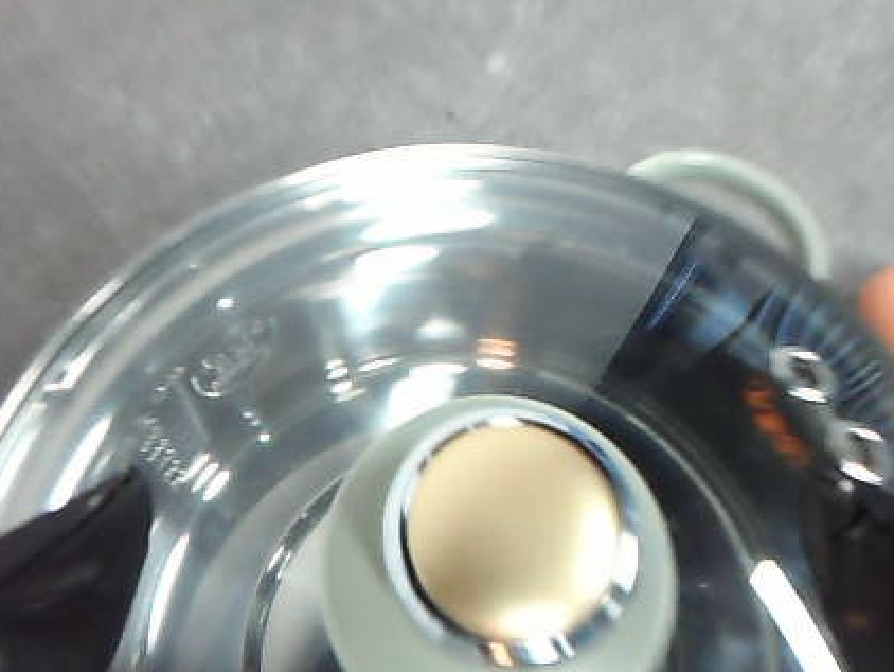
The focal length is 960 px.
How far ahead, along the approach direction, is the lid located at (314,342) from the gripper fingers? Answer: 146mm
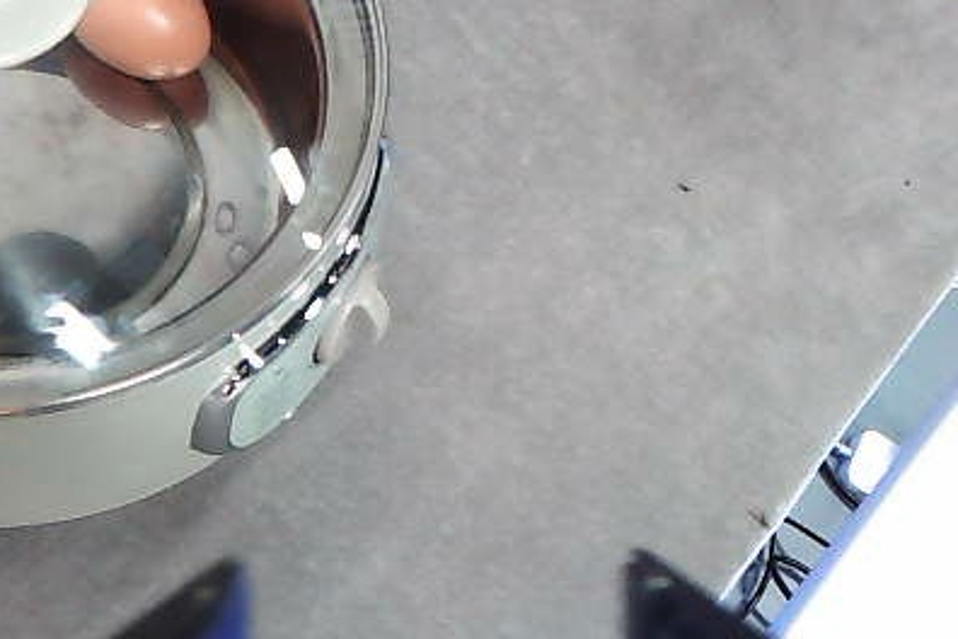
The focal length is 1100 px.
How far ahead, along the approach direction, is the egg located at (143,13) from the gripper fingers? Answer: 305mm
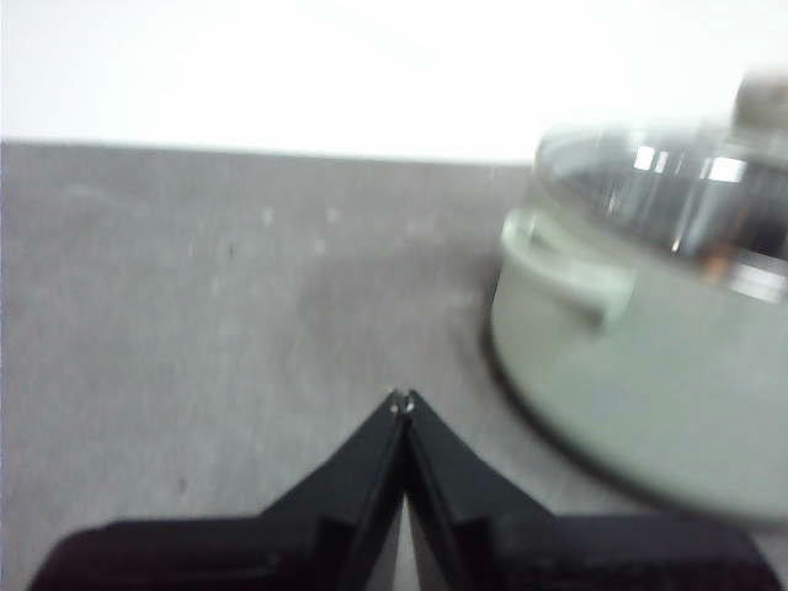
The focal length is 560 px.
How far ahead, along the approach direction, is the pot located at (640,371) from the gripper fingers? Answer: 117mm
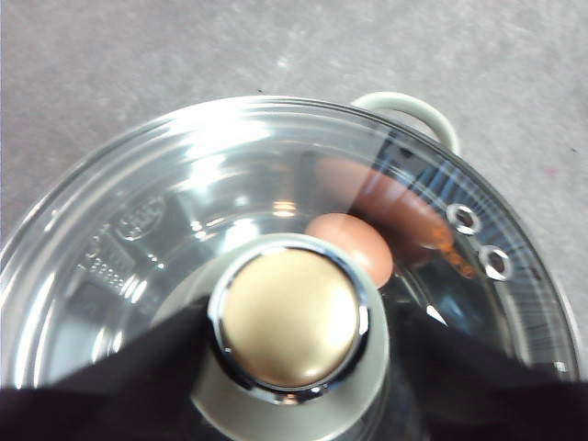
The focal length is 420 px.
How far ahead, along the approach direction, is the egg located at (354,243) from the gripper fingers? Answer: 113mm
